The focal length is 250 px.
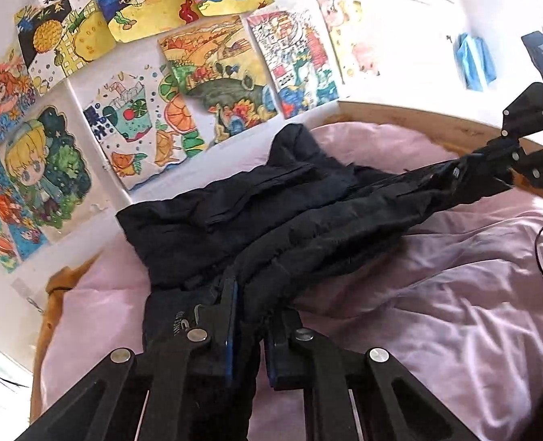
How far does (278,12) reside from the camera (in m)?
0.59

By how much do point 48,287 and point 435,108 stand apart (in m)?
1.20

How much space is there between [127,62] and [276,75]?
1.450 ft

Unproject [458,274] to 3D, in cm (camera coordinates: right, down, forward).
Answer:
(23.6, 6.5, 24.1)

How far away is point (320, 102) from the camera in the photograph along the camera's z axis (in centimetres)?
80.2

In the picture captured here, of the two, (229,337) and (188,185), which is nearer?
(229,337)

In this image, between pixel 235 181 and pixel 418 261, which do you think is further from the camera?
pixel 235 181

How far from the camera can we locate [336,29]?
701 millimetres

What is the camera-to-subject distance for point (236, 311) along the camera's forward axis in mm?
91

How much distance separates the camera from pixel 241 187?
440mm

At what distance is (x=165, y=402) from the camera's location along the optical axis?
0.149 ft

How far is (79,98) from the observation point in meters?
0.44

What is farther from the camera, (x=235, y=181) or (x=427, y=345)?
(x=235, y=181)

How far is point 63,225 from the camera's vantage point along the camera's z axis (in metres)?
0.52

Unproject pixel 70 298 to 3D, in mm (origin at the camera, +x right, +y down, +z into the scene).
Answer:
(-442, 175, 399)

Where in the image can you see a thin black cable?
(536, 249)

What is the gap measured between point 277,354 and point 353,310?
23.7cm

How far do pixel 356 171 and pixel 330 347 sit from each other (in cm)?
48.7

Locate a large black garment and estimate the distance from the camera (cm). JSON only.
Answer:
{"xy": [272, 217], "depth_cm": 41.8}
